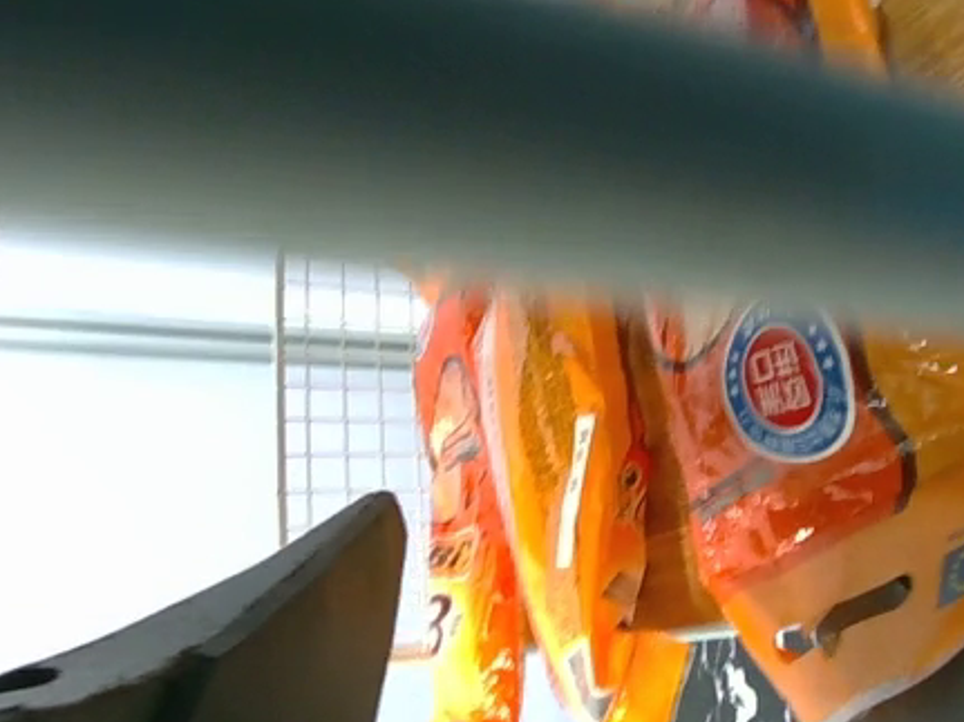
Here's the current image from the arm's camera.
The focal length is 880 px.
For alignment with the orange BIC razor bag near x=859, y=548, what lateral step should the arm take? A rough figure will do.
Maybe 3cm to the right.

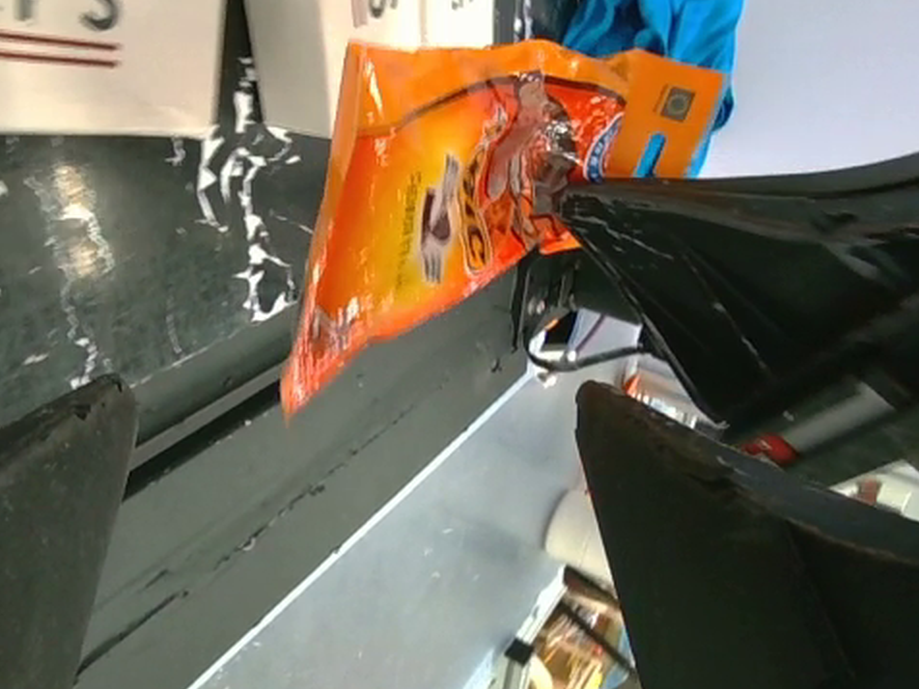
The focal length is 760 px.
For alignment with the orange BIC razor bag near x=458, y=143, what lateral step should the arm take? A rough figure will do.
Maybe 2cm to the right.

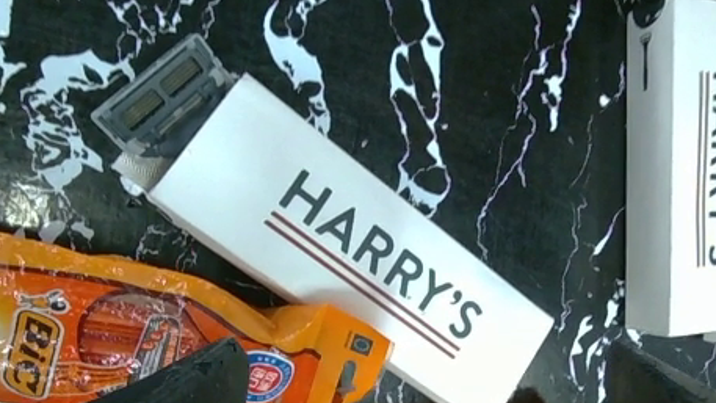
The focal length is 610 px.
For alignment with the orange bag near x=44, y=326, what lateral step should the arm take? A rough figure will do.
Maybe 13cm to the left.

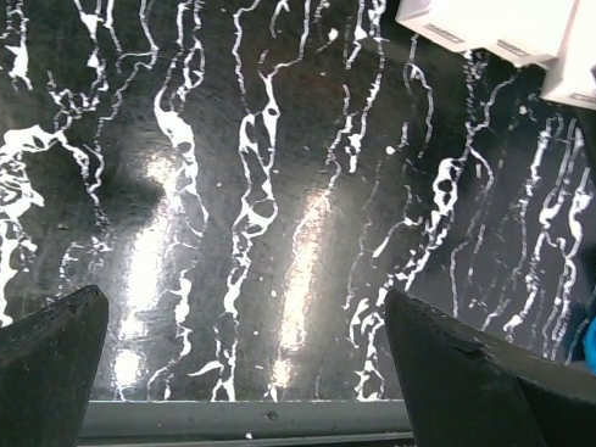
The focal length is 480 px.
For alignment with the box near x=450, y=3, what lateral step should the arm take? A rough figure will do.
Maybe 12cm to the right.

